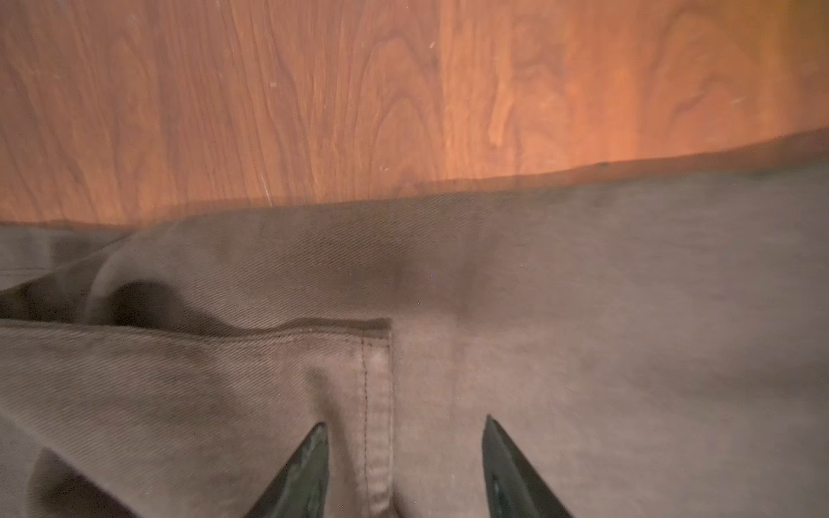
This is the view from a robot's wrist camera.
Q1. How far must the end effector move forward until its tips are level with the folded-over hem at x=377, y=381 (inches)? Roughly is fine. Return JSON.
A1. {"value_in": 2}

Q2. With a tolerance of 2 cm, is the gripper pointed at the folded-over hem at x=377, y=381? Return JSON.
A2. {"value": false}

